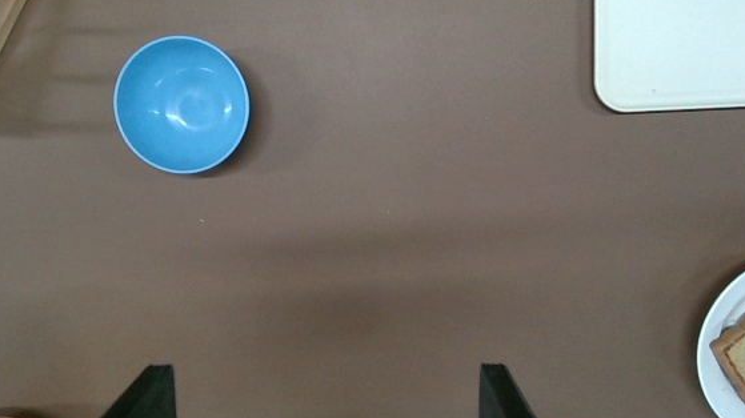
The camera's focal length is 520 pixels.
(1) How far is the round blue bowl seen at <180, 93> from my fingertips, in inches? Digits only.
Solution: 17.4
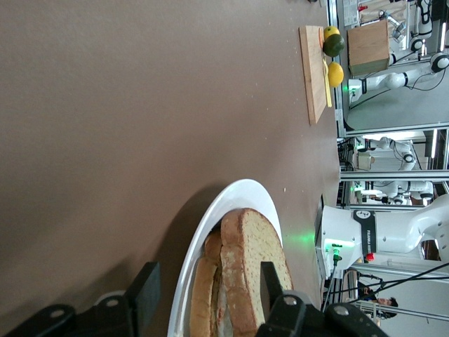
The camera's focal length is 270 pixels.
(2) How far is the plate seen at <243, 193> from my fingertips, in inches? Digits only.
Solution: 4.0
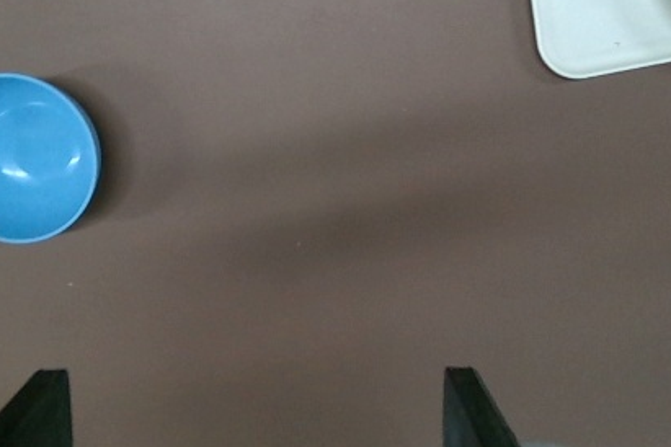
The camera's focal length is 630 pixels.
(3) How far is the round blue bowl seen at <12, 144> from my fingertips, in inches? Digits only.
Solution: 16.9
